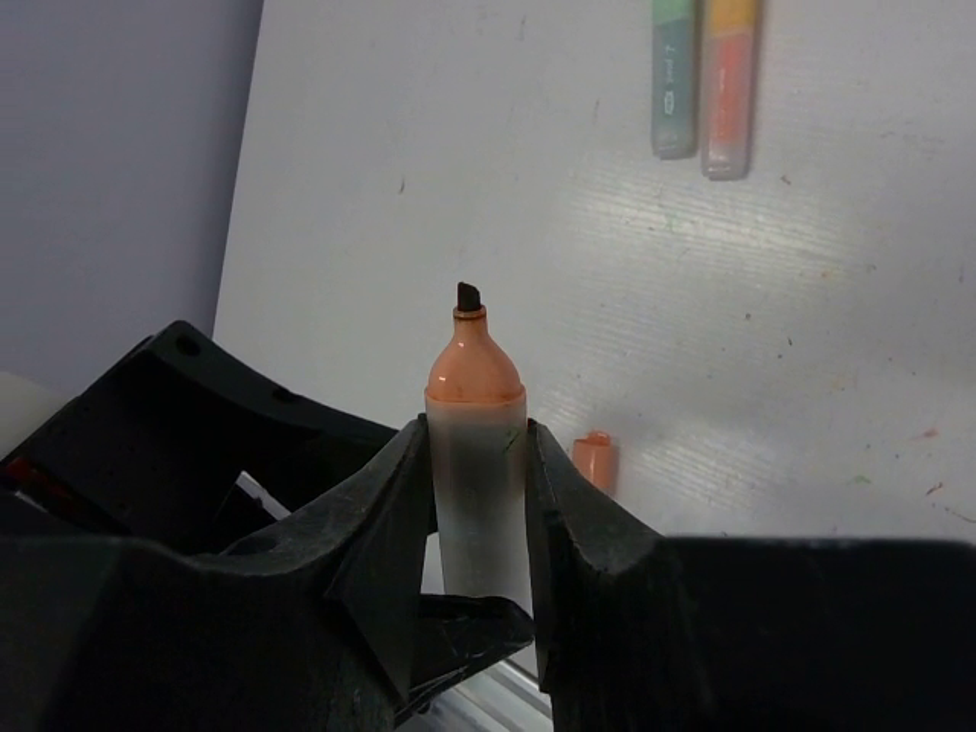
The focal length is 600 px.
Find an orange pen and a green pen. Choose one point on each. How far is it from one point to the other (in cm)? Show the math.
Orange pen: at (729, 26), depth ≈ 32.1 cm
Green pen: at (676, 95), depth ≈ 34.0 cm
Difference across the image ≈ 3.7 cm
Depth difference = 34.0 - 32.1 = 1.9 cm
Straight-line distance = √(difference across the image² + depth difference²) = √(3.7² + 1.9²) = 4.2 cm
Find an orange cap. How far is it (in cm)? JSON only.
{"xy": [595, 450], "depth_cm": 37.3}
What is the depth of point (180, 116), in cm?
55.8
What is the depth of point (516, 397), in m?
0.136
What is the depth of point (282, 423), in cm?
17.9
